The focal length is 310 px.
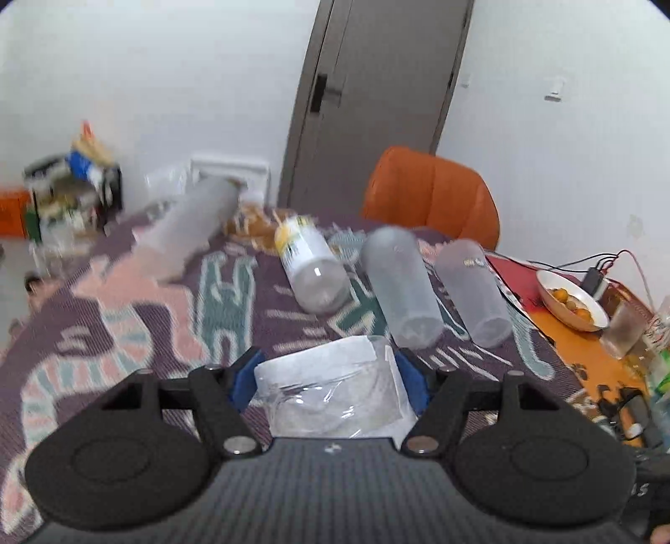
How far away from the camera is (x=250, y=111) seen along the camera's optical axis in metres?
1.410

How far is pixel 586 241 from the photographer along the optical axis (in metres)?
0.721

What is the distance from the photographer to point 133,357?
221 millimetres

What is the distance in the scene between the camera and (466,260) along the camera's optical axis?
1.275ft

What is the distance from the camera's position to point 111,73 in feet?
3.552

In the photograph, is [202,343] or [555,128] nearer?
[202,343]

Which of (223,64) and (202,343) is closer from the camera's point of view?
(202,343)

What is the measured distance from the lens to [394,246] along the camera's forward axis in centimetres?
36.4

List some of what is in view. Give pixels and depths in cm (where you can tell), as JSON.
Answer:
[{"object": "glass", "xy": [626, 331]}, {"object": "orange chair", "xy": [431, 193], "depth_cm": 86.6}, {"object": "cluttered shelf", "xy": [71, 197], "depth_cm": 126.1}, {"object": "white label", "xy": [321, 361]}]

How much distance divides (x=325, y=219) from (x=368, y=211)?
0.754 feet

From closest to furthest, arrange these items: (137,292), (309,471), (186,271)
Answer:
(309,471)
(137,292)
(186,271)

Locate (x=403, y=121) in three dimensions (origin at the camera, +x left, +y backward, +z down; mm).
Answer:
(-398, -1537, -872)

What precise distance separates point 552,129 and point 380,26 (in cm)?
103.6

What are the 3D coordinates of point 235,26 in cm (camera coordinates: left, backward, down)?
(48.9, -112.8, -128.0)

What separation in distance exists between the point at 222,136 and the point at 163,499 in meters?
1.711

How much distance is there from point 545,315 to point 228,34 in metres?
1.733

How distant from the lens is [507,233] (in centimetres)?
109.7

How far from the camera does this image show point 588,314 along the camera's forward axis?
43.2 centimetres
